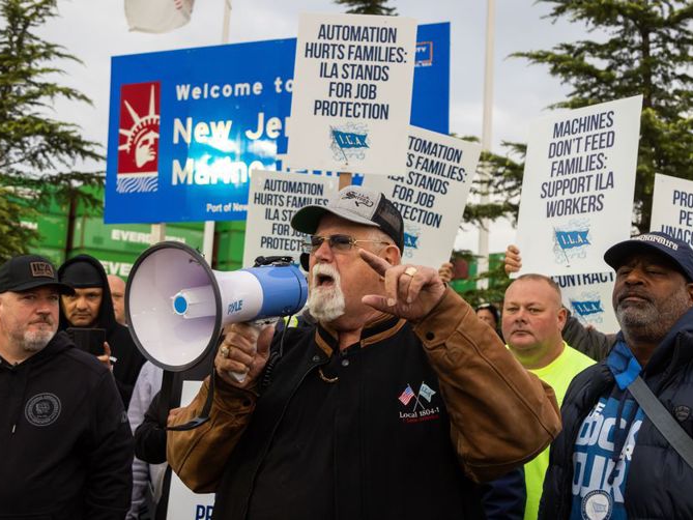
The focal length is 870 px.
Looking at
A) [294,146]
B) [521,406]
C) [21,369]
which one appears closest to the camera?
[521,406]

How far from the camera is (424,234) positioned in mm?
7064

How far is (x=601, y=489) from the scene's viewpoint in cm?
284

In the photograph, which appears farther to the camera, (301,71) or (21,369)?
(301,71)

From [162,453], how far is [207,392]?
54.6 inches

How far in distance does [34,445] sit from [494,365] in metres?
2.19

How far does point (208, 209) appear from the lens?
9.80 metres

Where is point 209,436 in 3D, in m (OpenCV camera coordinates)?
(-0.40, 0.52, 2.58)

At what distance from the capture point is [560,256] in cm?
668

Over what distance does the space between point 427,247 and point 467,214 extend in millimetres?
8253

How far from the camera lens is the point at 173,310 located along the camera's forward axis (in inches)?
93.5

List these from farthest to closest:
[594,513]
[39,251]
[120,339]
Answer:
1. [39,251]
2. [120,339]
3. [594,513]

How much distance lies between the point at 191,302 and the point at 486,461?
0.88 meters

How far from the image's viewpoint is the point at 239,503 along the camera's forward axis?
2.53 metres

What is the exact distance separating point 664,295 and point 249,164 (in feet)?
23.4

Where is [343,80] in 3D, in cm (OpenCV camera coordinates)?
(-2, -132, 641)

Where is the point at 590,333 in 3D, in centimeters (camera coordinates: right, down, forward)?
(172, 51, 615)

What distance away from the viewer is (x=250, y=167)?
9703mm

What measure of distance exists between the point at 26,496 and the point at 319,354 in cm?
161

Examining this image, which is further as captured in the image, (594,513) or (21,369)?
(21,369)

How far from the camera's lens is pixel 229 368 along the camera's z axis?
246cm

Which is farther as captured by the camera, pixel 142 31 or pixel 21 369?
pixel 142 31

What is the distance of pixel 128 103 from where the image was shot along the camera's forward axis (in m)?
10.5
